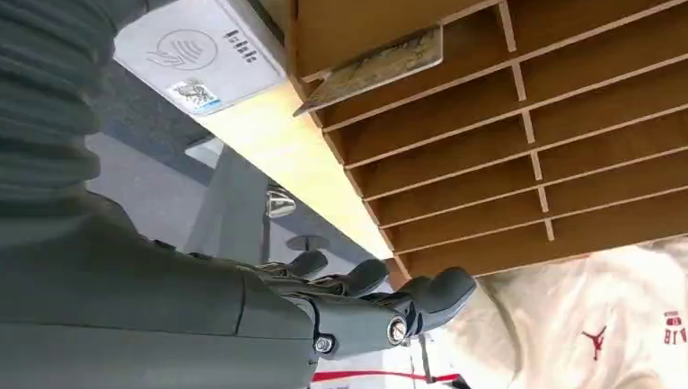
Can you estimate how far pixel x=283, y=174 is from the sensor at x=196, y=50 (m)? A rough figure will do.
0.19m

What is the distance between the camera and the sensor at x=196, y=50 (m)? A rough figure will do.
0.21m

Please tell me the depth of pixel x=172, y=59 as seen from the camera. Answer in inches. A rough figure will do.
9in

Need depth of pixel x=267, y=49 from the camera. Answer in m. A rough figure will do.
0.22m

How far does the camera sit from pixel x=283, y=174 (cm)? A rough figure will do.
39cm

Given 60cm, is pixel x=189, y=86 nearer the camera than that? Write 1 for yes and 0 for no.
1

